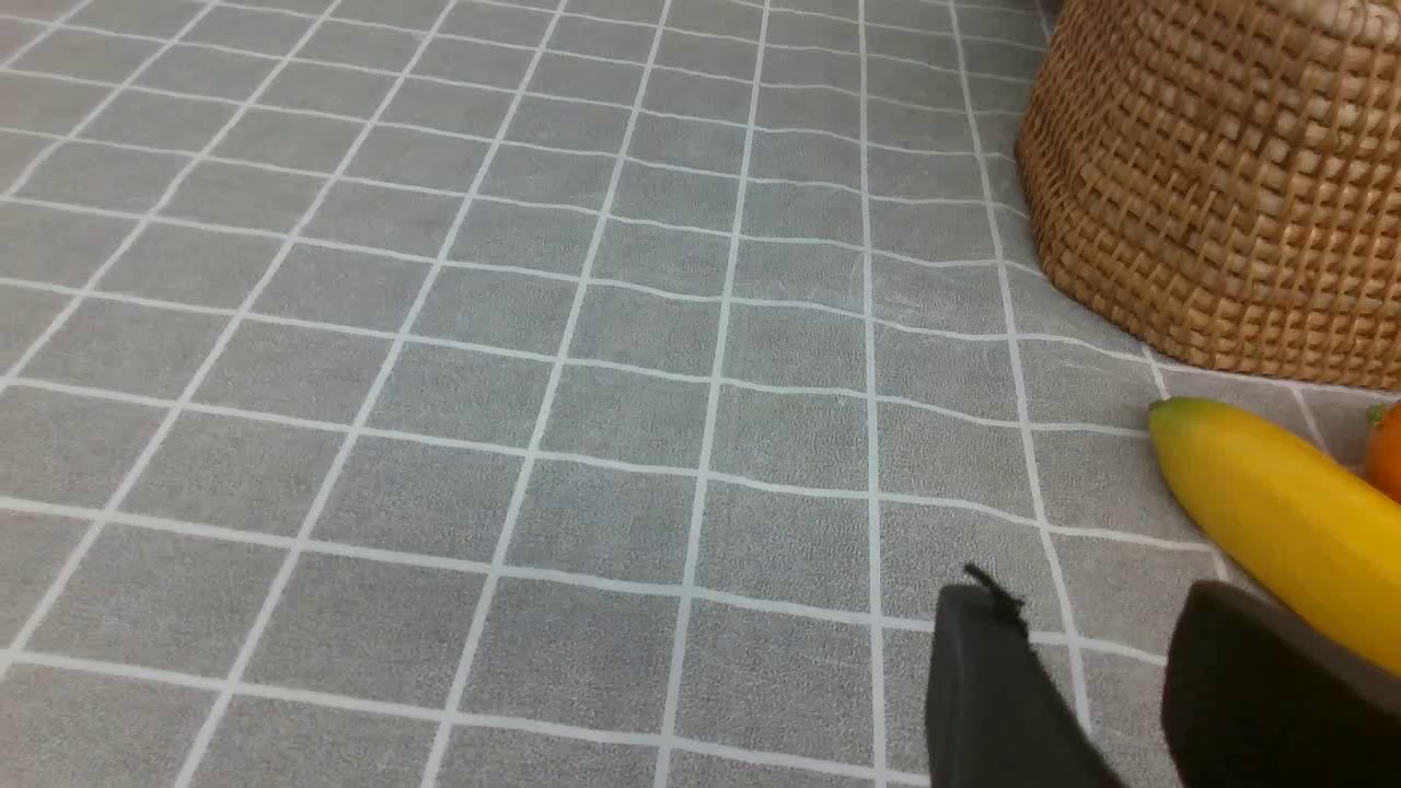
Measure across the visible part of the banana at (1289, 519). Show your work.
Physical size ≈ 3.6 cm
Edge pixels: (1252, 574), (1331, 459)
Apparent size = √((1331 - 1252)² + (574 - 459)²) = 140 px
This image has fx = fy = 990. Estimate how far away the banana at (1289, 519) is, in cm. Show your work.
Distance = focal length · physical size / apparent size = 990 · 3.6 / 140 = 25.5 cm
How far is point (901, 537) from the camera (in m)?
0.27
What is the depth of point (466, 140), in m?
0.40
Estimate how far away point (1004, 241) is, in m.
0.39
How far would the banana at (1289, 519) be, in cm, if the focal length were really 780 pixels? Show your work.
Distance = focal length · physical size / apparent size = 780 · 3.6 / 140 = 20.1 cm
